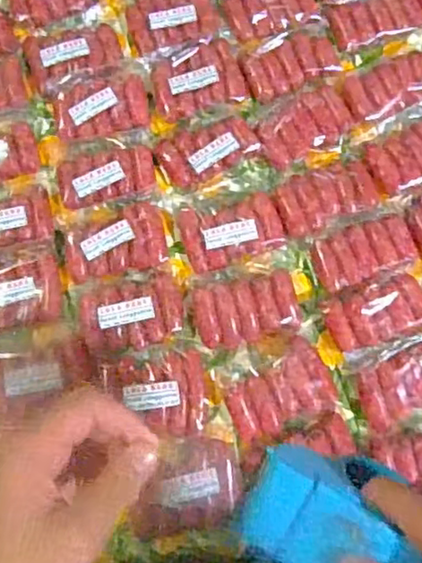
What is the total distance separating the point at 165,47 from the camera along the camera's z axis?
2.678 ft

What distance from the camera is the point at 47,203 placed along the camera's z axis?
0.793 metres

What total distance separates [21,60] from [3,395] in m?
0.455

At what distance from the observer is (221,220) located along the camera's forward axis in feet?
2.640

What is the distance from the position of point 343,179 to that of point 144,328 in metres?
0.325

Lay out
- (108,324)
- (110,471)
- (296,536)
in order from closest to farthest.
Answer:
(110,471), (296,536), (108,324)

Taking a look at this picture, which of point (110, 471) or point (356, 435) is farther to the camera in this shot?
point (356, 435)

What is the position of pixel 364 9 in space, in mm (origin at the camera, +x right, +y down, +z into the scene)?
(221, -393, 819)

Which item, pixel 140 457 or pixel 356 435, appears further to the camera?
pixel 356 435

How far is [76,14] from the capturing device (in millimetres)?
826

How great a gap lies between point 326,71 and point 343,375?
0.410 m

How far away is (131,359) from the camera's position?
78.7 centimetres

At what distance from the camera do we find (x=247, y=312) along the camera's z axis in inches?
30.87

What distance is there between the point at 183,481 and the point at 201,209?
13.00 inches

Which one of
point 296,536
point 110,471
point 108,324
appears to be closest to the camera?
point 110,471

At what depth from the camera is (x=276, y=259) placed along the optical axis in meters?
0.804

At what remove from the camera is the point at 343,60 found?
0.825 meters

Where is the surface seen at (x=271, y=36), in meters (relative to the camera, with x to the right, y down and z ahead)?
(0.088, -0.356, 0.825)

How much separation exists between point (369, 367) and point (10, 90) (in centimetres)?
60.7

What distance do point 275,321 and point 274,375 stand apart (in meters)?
0.067

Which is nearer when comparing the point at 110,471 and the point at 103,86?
the point at 110,471

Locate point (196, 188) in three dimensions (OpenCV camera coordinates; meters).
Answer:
(-0.021, -0.129, 0.808)

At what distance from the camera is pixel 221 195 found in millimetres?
808
